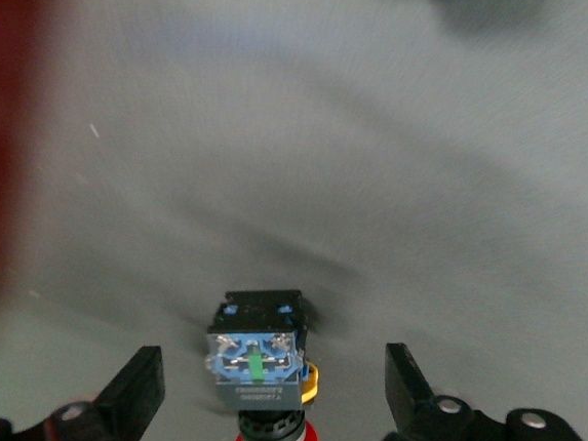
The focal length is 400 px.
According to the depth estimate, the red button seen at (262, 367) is 5.4 inches from the camera.
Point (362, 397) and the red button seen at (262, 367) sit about 2.8 inches from each other.
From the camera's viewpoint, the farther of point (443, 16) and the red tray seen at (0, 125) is the red tray seen at (0, 125).
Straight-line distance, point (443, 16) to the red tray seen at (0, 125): 6.4 inches.
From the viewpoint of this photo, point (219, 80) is 5.4 inches away.
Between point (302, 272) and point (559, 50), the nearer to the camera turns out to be point (559, 50).
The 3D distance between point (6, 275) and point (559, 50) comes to 9.1 inches.
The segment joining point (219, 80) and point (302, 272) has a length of 3.1 inches.
